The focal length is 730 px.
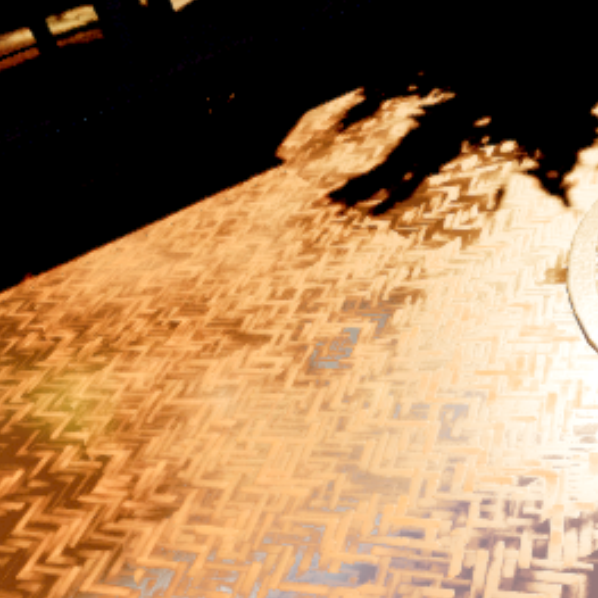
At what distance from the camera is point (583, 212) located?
7.42 m

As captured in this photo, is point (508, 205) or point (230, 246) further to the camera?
point (230, 246)

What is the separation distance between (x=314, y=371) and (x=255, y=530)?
178 cm

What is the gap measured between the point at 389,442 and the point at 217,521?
1415mm

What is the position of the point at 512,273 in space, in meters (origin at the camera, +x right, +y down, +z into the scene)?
(2.00, -0.18, 6.84)

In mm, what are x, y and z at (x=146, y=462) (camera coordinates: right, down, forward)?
(-1270, 1401, 5971)

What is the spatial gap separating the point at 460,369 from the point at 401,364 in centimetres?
52

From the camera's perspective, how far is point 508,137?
372 inches

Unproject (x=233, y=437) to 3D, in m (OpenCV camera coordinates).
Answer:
(-0.54, 1.18, 5.94)

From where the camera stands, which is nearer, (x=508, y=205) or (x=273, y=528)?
(x=273, y=528)

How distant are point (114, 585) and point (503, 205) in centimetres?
553

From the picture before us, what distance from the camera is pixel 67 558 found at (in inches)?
208

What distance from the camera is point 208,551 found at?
16.2ft

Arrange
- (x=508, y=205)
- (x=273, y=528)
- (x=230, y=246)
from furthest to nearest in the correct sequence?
1. (x=230, y=246)
2. (x=508, y=205)
3. (x=273, y=528)

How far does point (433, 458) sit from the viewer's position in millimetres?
5118

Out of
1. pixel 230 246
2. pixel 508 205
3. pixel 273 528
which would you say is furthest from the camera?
pixel 230 246

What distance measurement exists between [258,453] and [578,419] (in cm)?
242

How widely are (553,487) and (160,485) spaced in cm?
299

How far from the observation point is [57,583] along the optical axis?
16.7 feet

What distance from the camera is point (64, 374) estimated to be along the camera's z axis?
7.57m

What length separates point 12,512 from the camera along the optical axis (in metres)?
5.90

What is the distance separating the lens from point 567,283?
639 centimetres
